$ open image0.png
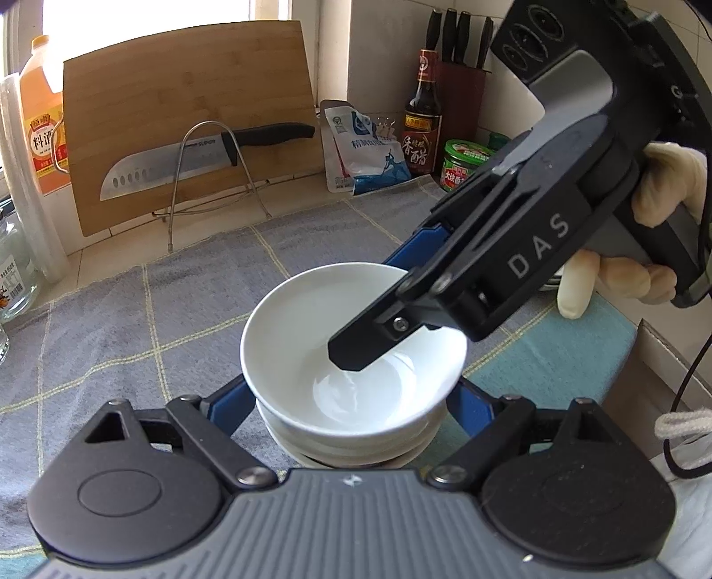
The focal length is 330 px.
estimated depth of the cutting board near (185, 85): 0.33 meters
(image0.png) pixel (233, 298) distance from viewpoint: 0.32 meters
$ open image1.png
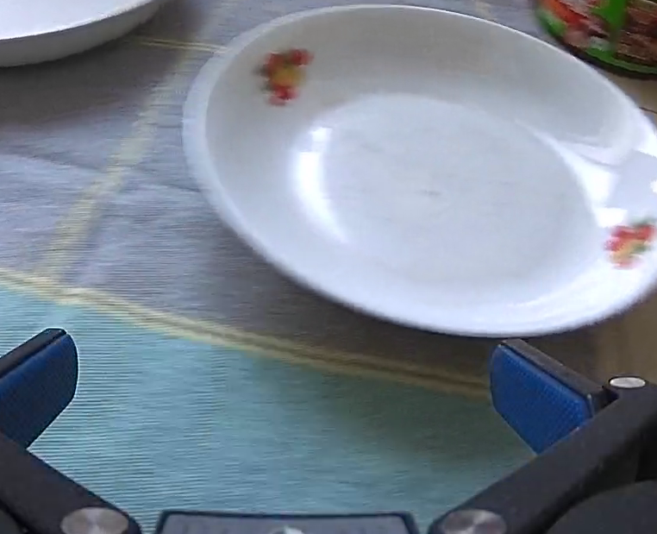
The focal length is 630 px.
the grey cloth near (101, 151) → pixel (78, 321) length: 0.08 meters
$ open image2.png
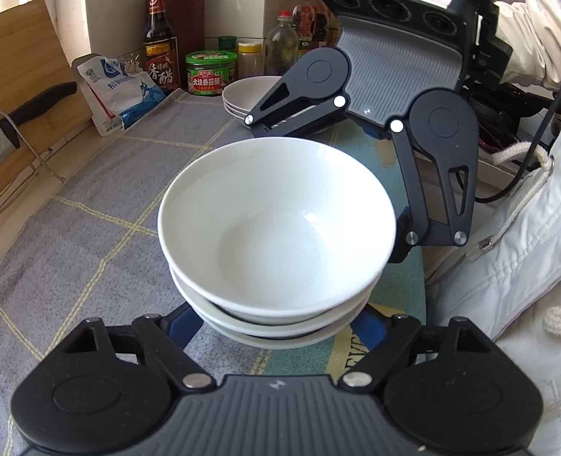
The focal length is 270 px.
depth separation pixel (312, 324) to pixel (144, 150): 0.24 meters
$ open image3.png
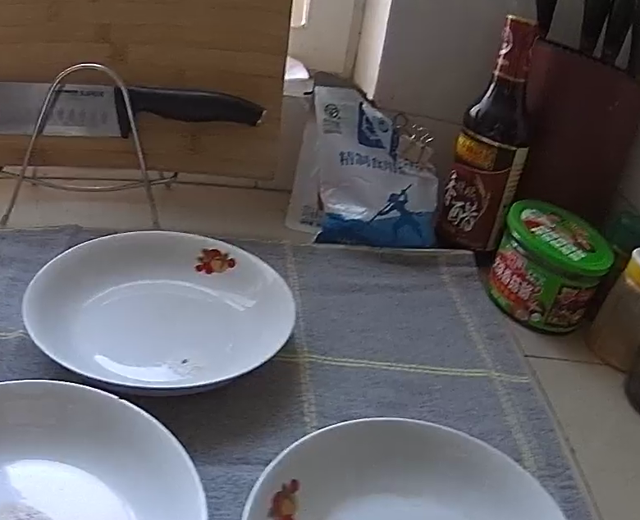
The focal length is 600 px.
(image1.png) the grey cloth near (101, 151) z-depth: 0.24 meters
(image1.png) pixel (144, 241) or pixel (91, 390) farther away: Pixel (144, 241)
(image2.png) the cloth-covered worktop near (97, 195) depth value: 0.26 meters
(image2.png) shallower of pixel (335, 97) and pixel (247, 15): Pixel (335, 97)
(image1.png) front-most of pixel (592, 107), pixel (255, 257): Pixel (255, 257)
